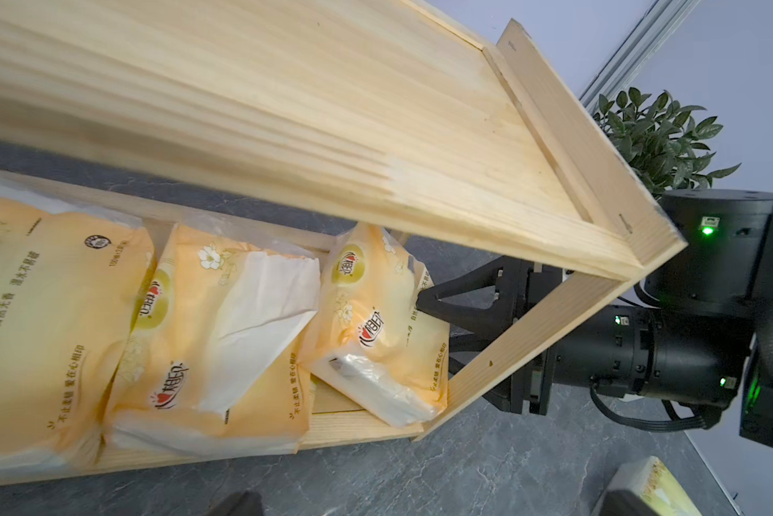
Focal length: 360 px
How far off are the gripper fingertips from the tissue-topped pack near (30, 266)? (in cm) 21.3
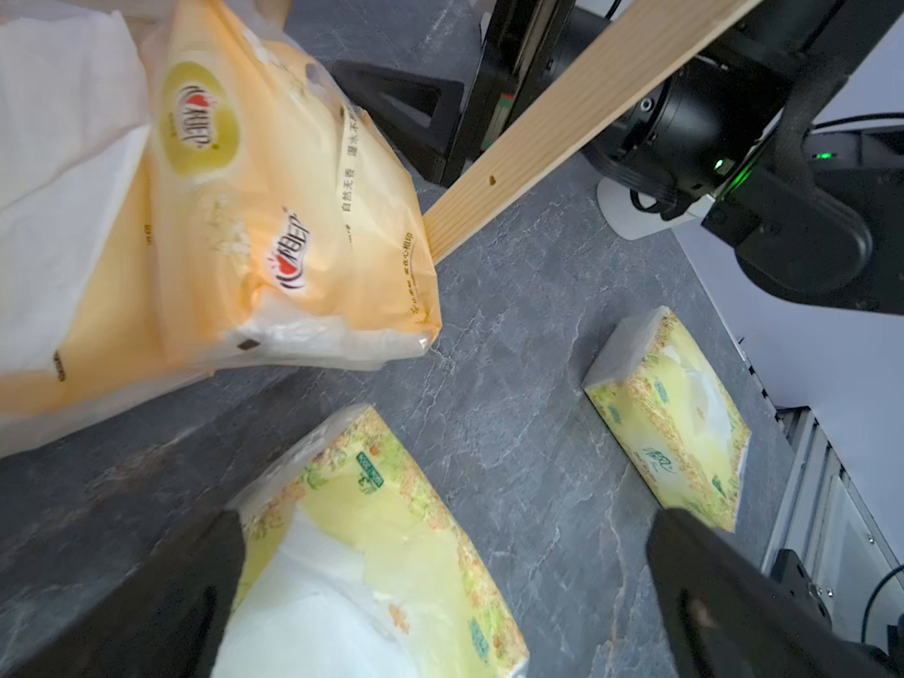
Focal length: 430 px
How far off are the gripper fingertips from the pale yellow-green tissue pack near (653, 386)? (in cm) 24.4
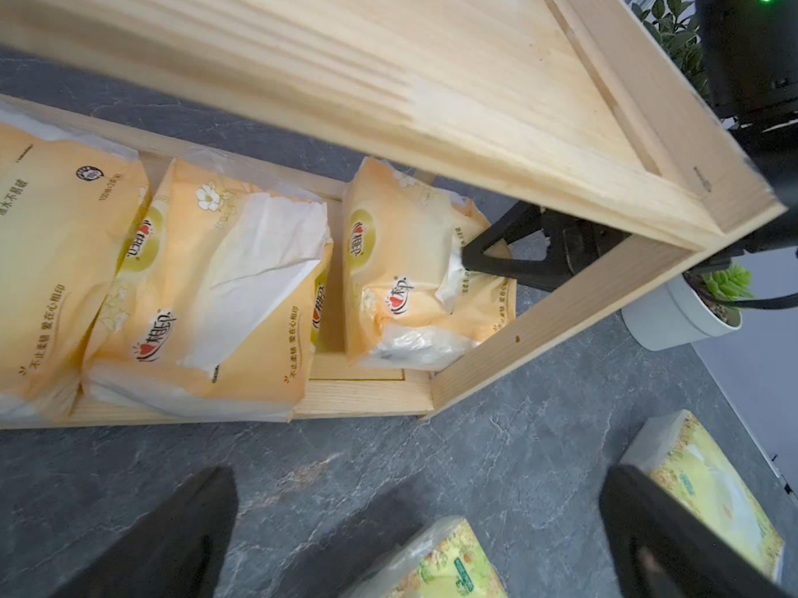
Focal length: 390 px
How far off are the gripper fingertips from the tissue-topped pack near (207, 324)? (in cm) 12.7
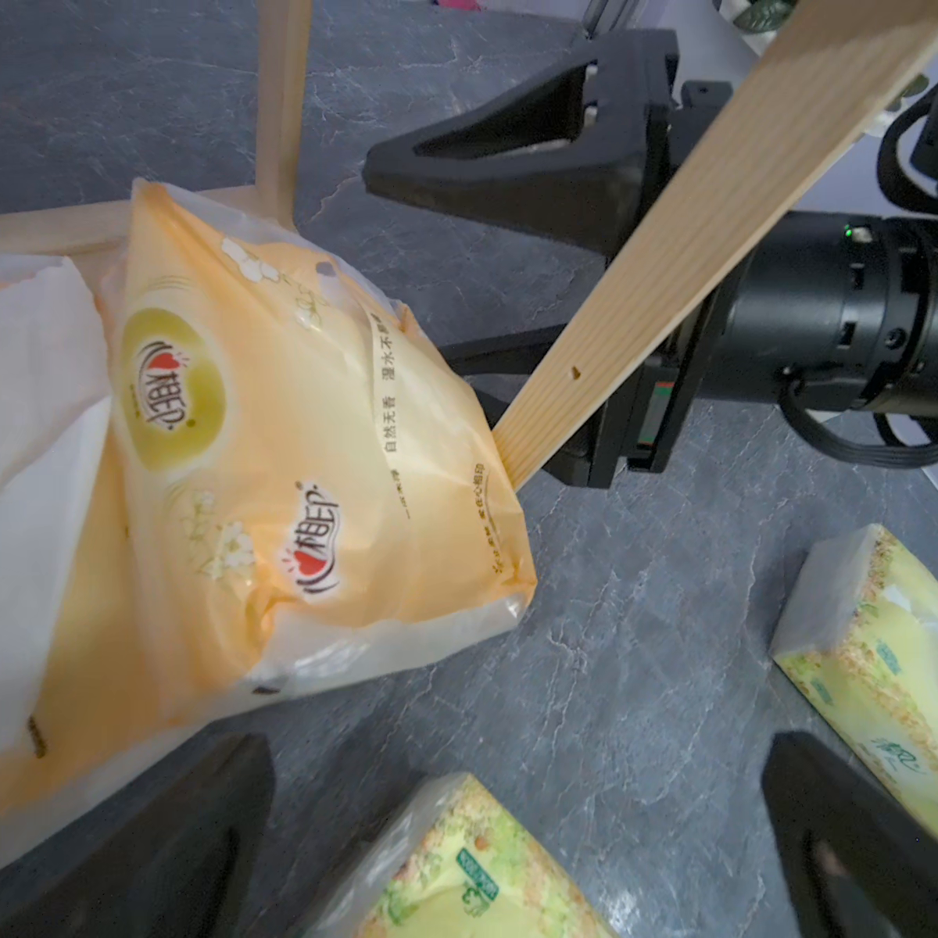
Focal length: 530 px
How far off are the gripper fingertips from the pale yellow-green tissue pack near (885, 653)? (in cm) 23.8
